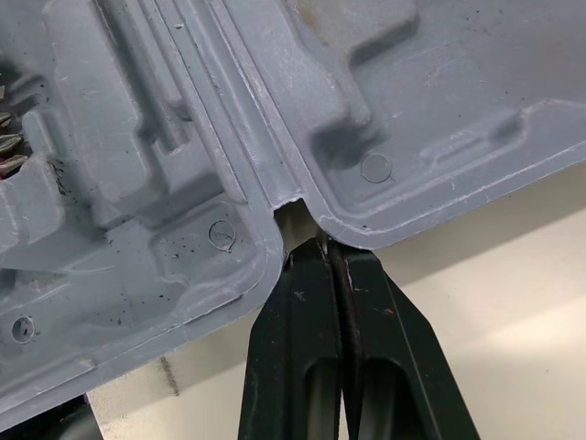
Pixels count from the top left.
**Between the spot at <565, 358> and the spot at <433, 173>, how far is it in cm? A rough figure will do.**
6

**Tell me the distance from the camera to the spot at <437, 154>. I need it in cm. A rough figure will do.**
9

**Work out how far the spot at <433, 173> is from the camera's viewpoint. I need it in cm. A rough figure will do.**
9

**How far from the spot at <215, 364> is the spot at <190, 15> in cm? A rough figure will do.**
10

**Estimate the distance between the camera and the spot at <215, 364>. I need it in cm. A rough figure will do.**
10

